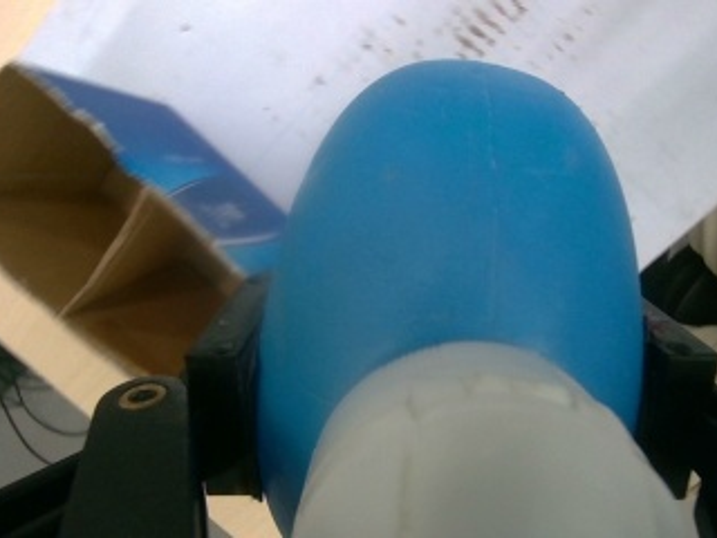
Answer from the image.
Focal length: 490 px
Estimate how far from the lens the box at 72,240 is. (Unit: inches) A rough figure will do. 15 in.
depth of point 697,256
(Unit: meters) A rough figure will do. 0.54 m.
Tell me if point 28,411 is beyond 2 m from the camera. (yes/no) No.
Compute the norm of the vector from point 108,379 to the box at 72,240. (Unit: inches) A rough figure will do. 7 in.
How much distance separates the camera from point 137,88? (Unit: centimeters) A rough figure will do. 42 cm.
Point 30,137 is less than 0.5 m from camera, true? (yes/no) Yes.
